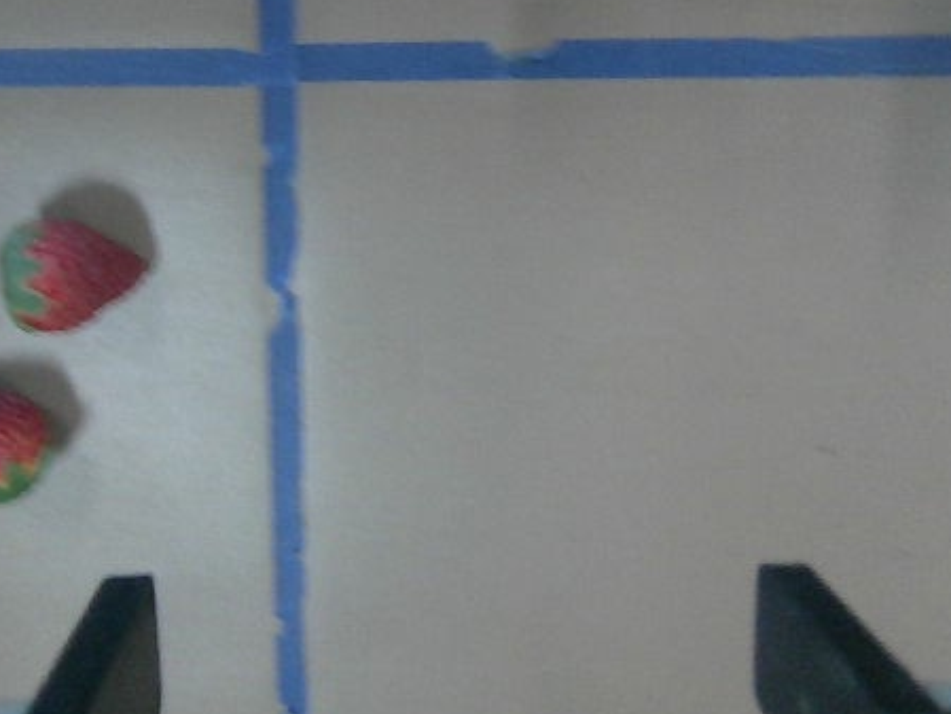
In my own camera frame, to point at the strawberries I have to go up.
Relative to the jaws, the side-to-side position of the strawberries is 91 mm left.
